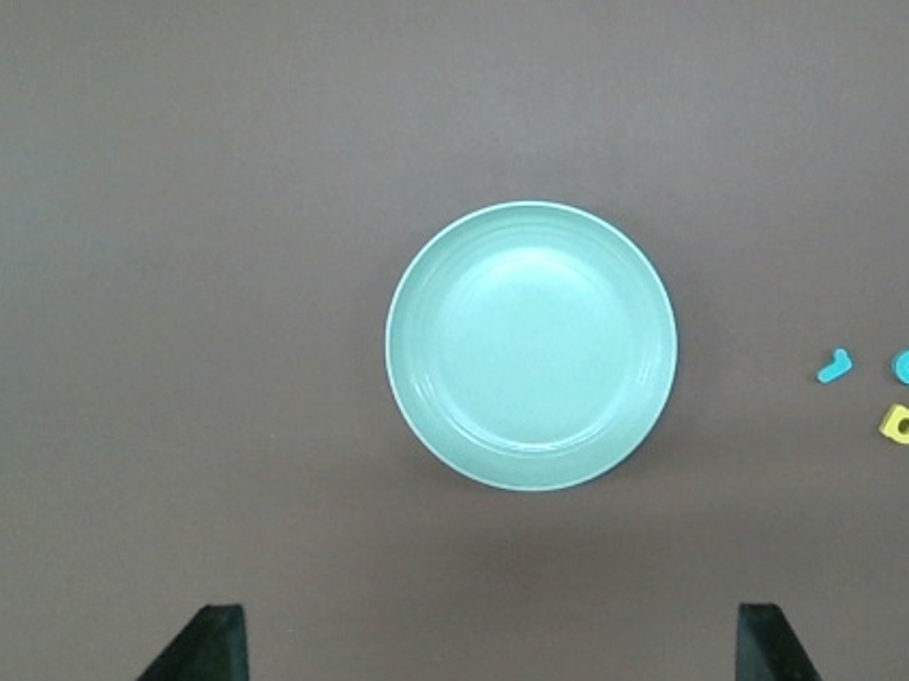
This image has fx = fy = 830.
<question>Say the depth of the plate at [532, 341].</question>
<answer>Estimated at 58.1cm.</answer>
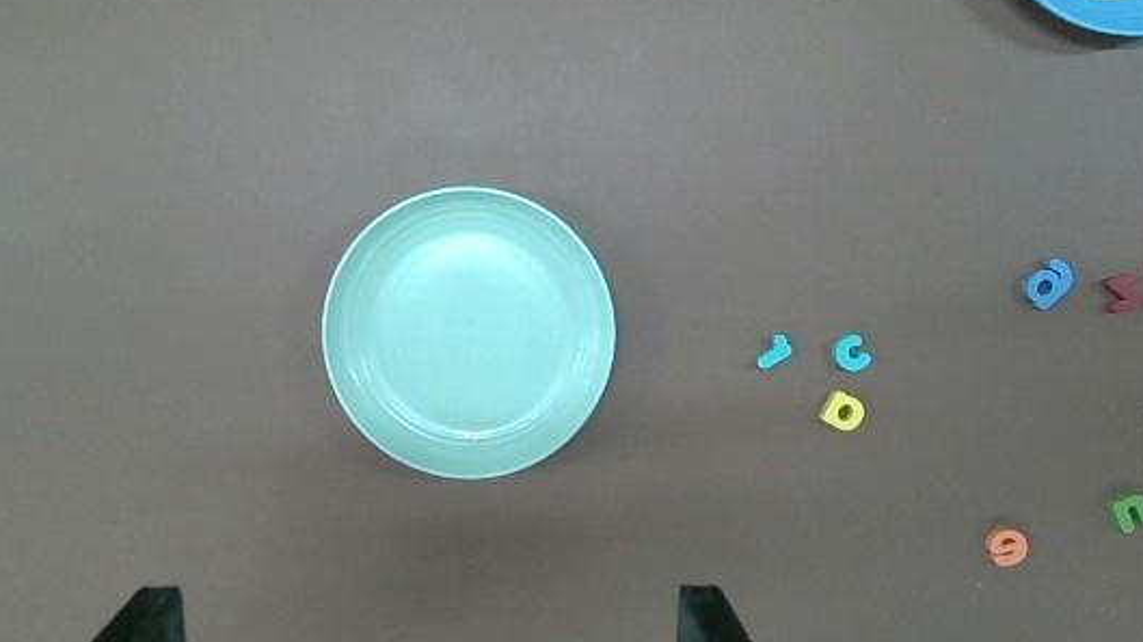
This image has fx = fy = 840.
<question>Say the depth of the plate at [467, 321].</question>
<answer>Estimated at 58.2cm.</answer>
